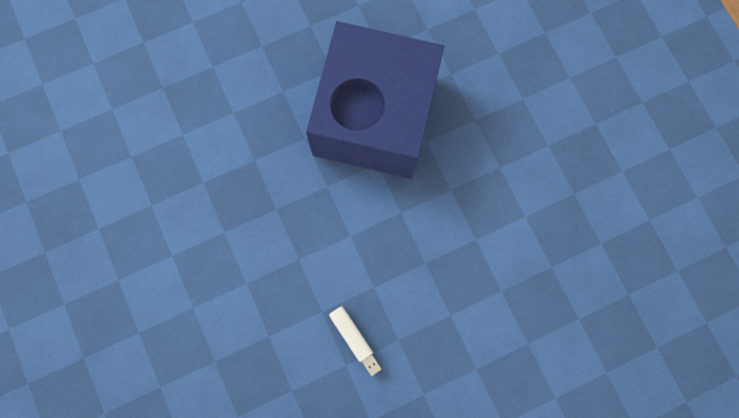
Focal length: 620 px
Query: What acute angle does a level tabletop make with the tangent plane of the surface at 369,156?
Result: 90°
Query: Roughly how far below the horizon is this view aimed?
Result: 79°
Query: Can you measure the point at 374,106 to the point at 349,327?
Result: 15 cm
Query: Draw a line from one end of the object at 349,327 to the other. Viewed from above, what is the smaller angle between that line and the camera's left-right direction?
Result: 56°
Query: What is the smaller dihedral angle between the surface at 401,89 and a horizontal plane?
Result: 0°
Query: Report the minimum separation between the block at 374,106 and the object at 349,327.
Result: 10 cm
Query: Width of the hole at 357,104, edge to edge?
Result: 4 cm
